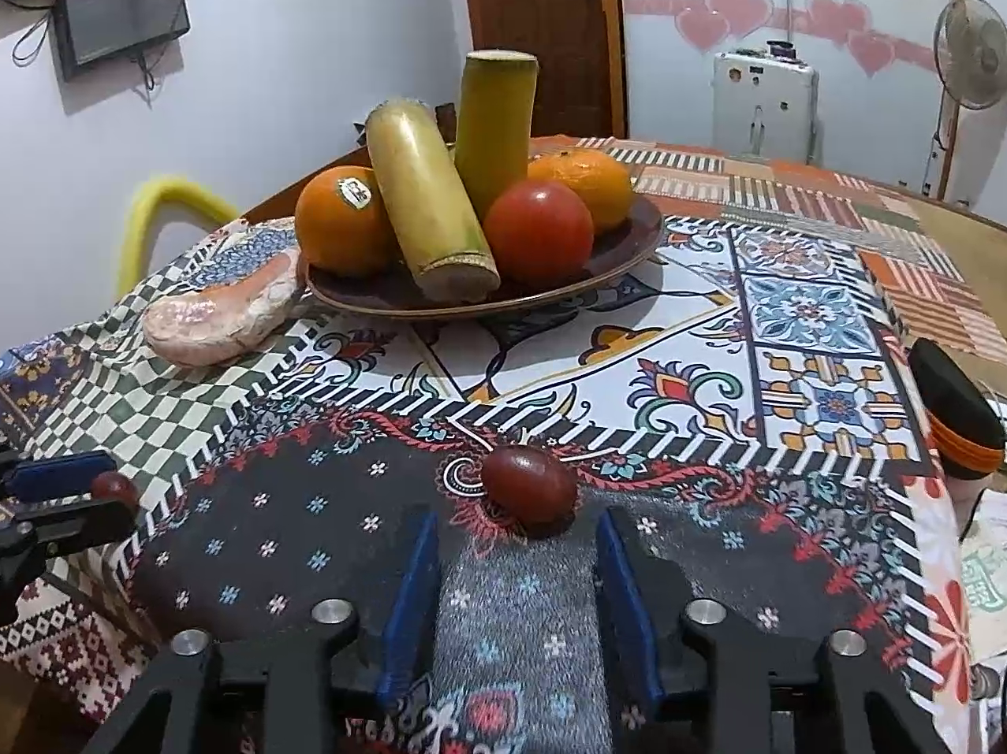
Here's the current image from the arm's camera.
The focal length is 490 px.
| the small dark red fruit at column 525, row 482 real width | 26 mm |
| camera-to-tomato distance | 192 mm |
